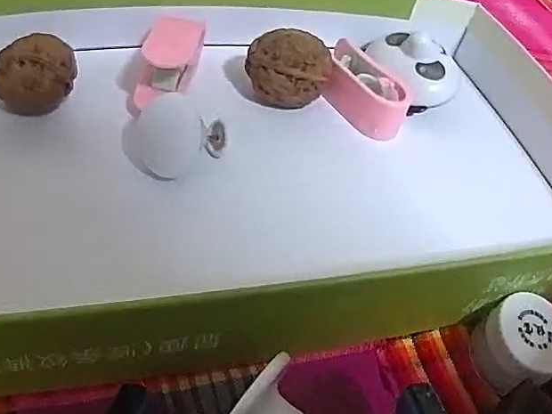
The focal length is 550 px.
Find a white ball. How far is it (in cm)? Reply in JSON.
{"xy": [168, 135], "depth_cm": 15.8}
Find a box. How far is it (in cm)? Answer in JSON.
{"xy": [15, 256], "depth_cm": 14.1}
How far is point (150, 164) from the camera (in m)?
0.16
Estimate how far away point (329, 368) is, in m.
0.14
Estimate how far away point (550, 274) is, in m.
0.15
